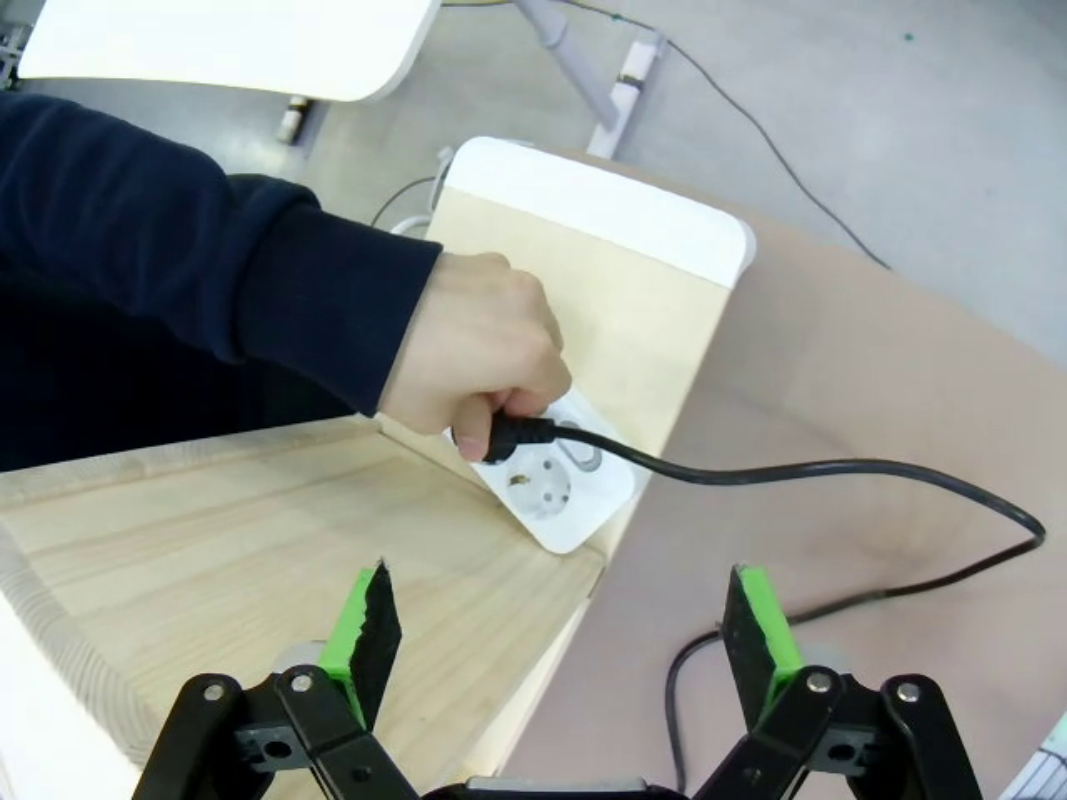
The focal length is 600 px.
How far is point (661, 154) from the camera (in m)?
1.25
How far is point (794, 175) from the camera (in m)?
1.15
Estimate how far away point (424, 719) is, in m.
0.18
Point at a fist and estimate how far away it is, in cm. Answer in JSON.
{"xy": [479, 354], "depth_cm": 25.1}
